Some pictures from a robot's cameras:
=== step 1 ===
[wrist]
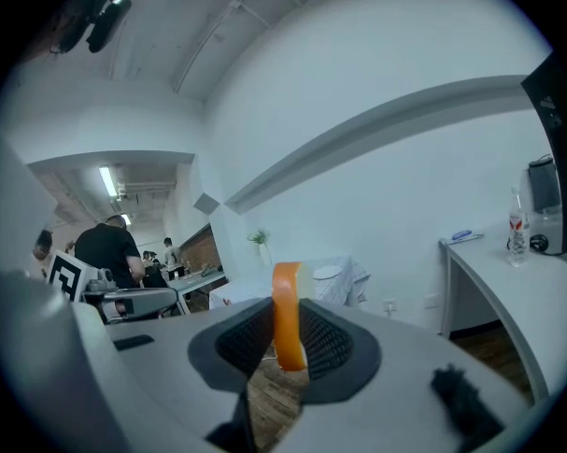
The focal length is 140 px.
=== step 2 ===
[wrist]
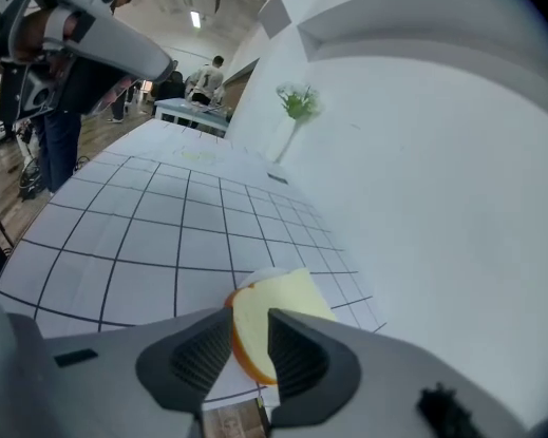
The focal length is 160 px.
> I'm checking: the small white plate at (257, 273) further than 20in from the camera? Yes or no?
No
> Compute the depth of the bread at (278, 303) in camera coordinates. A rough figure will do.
6in
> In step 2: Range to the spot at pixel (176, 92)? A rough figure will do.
68in
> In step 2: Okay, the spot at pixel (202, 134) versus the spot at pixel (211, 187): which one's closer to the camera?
The spot at pixel (211, 187)
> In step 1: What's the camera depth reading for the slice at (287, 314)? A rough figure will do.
4in
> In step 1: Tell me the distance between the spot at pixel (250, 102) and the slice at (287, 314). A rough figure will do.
57in
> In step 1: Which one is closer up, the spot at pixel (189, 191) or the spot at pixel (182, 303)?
The spot at pixel (182, 303)
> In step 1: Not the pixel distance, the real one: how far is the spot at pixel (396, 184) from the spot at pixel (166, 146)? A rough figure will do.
81in
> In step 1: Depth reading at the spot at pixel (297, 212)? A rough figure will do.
41in
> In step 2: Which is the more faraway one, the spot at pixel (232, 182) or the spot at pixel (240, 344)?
The spot at pixel (232, 182)
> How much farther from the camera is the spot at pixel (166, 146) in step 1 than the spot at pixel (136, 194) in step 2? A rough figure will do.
38in
